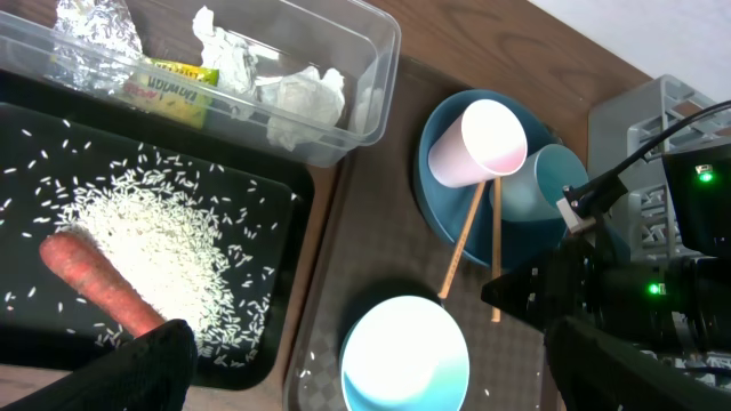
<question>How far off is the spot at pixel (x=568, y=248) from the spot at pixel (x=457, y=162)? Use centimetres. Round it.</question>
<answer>14</answer>
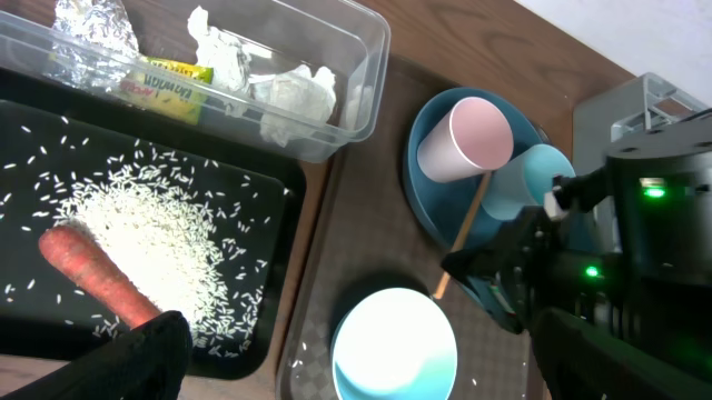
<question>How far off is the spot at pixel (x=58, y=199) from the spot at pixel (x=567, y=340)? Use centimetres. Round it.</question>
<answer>35</answer>
